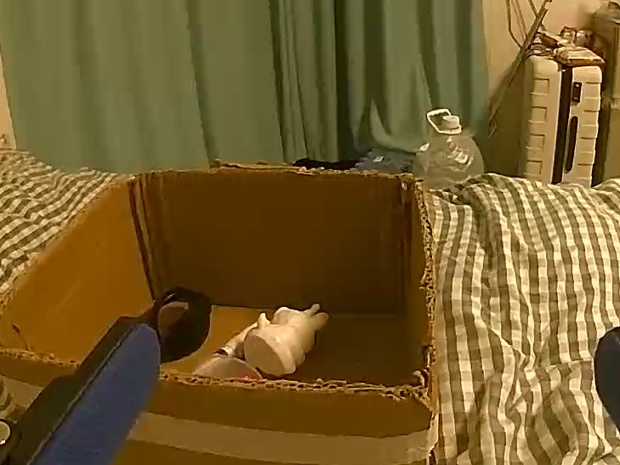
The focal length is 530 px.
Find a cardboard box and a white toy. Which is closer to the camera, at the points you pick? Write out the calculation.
Cardboard box: at (344, 433), depth ≈ 24.8 cm
White toy: at (277, 345), depth ≈ 40.1 cm
Compare the depths: 24.8 < 40.1
Answer: cardboard box
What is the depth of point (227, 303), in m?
0.50
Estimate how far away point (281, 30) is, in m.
2.36
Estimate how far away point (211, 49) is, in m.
1.75
